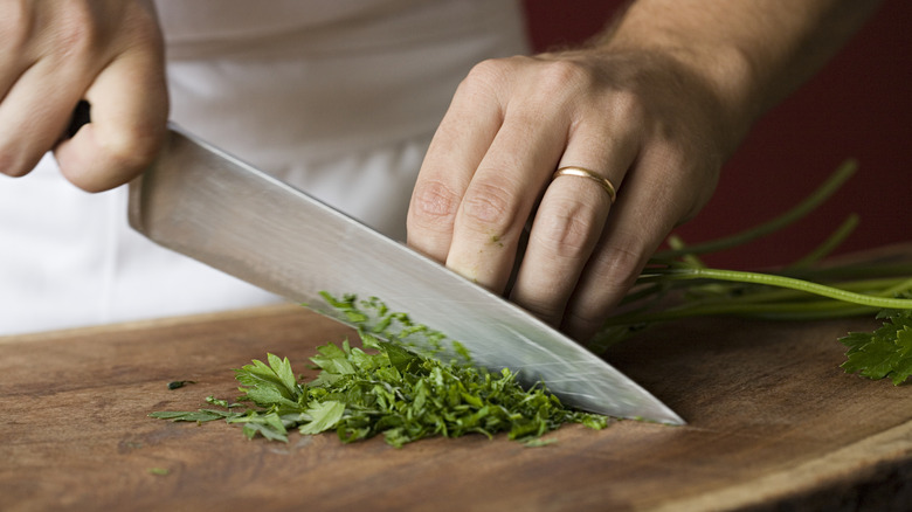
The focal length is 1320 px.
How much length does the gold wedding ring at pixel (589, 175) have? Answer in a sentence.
My estimate is 1.9 cm.
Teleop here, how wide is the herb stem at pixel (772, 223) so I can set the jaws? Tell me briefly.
0.5 cm
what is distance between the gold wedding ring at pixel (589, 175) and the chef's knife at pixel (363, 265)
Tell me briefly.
About 8.0 cm apart.
